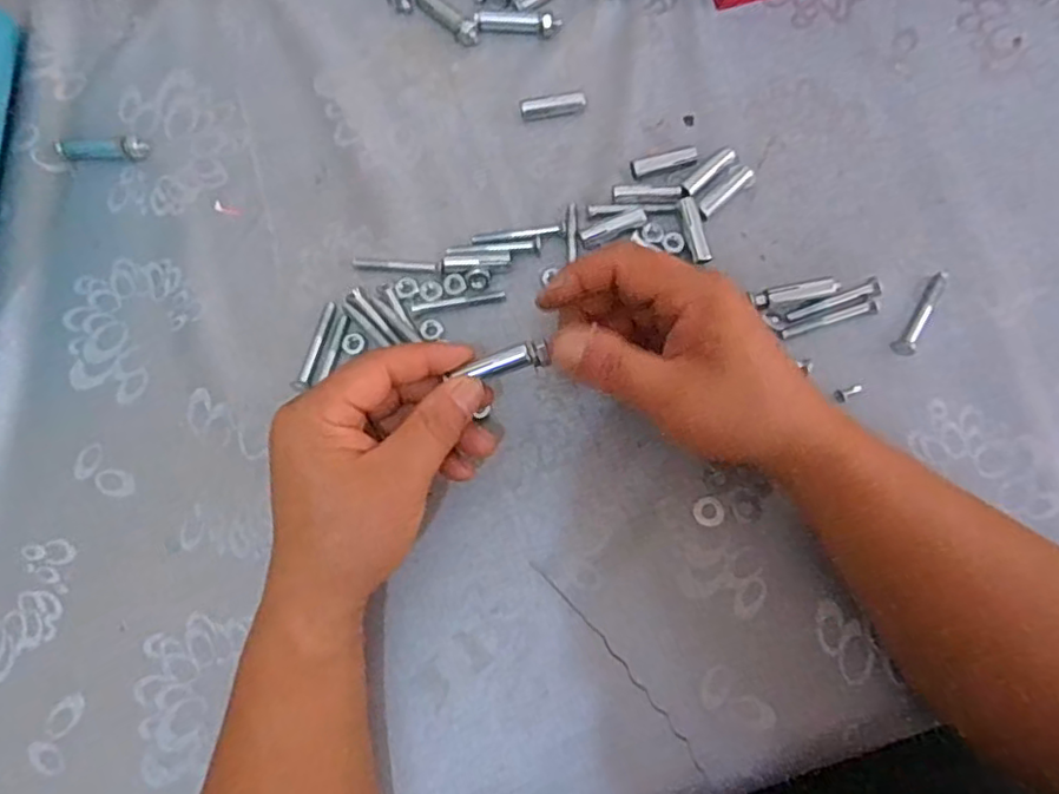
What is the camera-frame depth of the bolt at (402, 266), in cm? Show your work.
Opposite edges: (352, 265), (441, 269)
True span across the line of sight ≈ 5.3 cm
Span in pixels = √((441 - 352)² + (269 - 265)²) = 89 px
Focal length ≈ 730 px
Depth = focal length × true span / span in pixels = 730 × 5.3 / 89 = 43.5 cm
